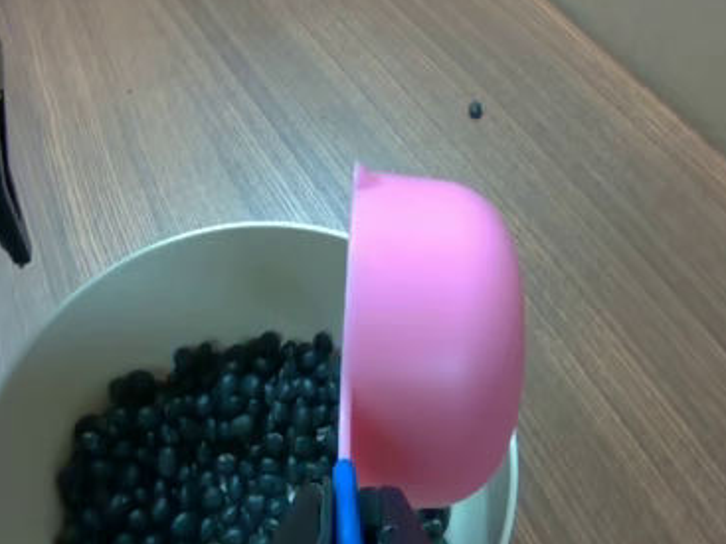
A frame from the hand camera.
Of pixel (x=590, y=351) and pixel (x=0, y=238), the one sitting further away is pixel (x=590, y=351).
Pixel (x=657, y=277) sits 0.34 meters from the camera.
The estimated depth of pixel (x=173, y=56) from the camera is 0.46 meters.
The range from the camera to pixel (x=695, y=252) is 0.35 meters.
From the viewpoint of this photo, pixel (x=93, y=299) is 0.23 meters away.
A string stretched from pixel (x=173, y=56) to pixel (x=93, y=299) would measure 0.29 meters.
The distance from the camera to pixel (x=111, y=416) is 0.24 meters.
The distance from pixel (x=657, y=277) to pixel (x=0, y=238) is 0.31 meters.
